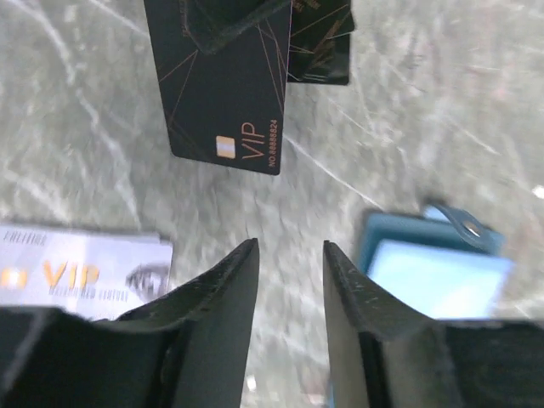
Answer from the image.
**Question:** Tell me the distance from the viewpoint to point x=388, y=190. Answer in mm. Answer in JSON.
**Answer:** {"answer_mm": 232}

**Question:** Quick one: depth of point x=399, y=291 (mm)? Answer in JSON.
**Answer:** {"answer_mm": 224}

**Question:** How far away does point x=449, y=225 sit from the point where this was shot (mm)? Answer in JSON.
**Answer:** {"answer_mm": 232}

